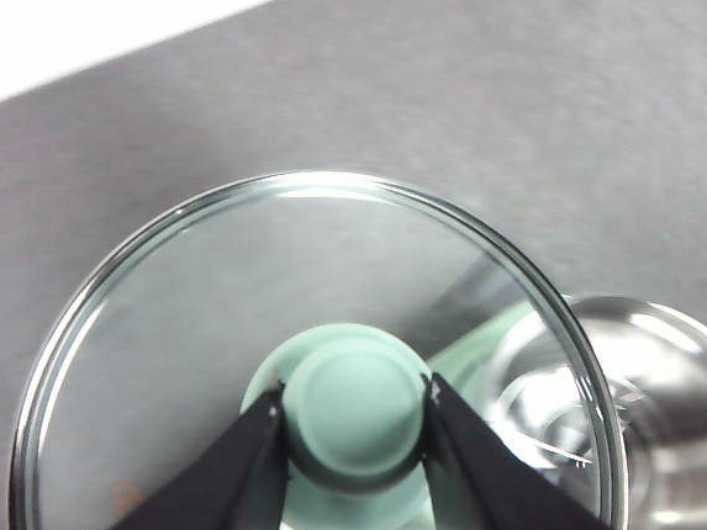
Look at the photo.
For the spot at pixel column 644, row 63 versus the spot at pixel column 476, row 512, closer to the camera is the spot at pixel column 476, row 512.
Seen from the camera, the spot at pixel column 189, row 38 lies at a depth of 51.2 centimetres.
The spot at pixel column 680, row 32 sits 58.7 centimetres from the camera.
